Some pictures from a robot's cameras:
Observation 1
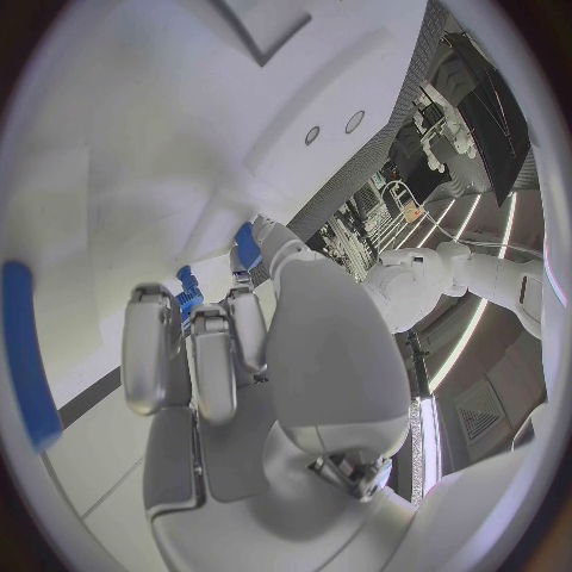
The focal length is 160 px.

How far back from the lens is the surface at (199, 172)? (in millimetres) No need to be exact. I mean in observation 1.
Roughly 63 mm
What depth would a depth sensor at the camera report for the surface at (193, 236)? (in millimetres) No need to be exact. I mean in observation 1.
Roughly 100 mm
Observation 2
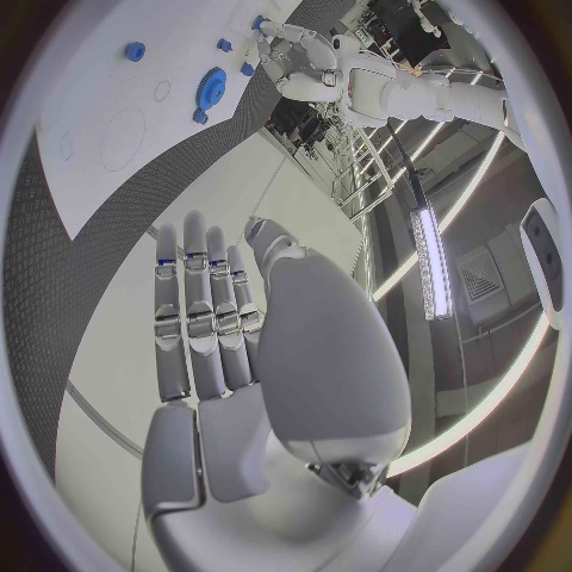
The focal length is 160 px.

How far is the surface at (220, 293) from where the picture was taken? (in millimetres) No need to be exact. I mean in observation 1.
Roughly 280 mm
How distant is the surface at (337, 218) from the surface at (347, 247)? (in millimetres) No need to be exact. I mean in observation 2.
Roughly 245 mm
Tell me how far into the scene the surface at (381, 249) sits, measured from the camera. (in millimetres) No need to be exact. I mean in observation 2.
Roughly 2680 mm
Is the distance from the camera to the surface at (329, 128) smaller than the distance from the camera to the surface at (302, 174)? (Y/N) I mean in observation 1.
Y
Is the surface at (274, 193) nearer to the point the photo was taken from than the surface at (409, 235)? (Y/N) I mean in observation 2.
Y
